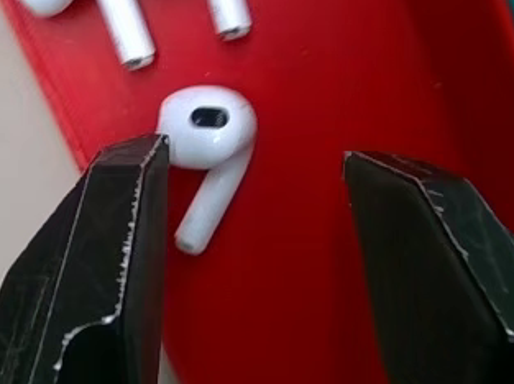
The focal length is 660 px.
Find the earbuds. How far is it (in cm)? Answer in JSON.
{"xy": [202, 141], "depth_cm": 11.5}
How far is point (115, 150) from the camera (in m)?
0.104
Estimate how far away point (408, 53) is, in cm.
13.0
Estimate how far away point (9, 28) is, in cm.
11.4
